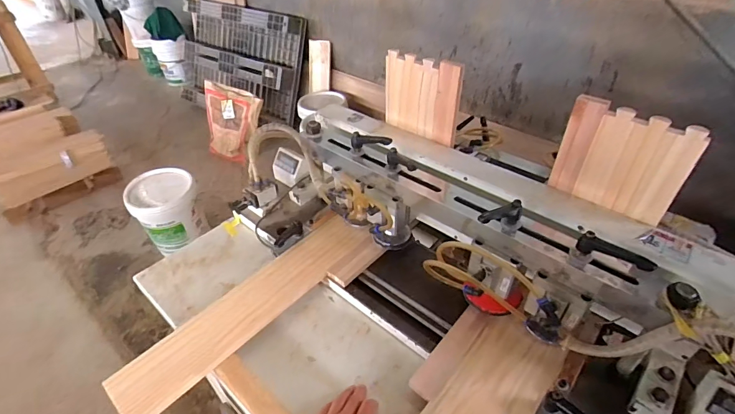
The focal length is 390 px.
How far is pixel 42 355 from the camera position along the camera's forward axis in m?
1.51

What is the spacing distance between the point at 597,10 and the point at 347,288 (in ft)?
4.58

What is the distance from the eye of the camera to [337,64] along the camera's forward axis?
2.44 metres

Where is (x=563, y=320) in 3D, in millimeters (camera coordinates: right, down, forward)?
(291, 169, 573)

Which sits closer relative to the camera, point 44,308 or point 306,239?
point 306,239

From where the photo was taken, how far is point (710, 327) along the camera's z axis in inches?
17.67

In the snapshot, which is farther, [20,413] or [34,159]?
[34,159]

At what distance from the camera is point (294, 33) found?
240.5 centimetres

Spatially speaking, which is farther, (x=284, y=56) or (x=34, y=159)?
(x=284, y=56)

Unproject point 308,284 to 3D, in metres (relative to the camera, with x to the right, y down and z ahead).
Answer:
(-0.113, 0.147, 0.737)

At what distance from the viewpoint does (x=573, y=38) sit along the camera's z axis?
1.53 metres

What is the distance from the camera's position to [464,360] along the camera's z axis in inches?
23.80

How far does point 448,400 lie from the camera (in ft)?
1.85

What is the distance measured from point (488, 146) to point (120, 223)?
203.5 cm

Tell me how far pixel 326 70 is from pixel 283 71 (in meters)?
0.28

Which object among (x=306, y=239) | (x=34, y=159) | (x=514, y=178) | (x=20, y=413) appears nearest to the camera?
(x=514, y=178)

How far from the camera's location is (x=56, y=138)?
7.146 ft

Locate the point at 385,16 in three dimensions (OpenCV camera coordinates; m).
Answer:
(0.095, -1.018, 2.062)

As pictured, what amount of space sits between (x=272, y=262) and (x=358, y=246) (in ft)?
0.57

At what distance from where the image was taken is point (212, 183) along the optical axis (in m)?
2.29

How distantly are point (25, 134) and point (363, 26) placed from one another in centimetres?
202.2

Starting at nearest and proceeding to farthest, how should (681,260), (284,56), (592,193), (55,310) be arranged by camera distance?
(681,260) < (592,193) < (55,310) < (284,56)

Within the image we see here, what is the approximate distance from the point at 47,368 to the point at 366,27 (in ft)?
7.07
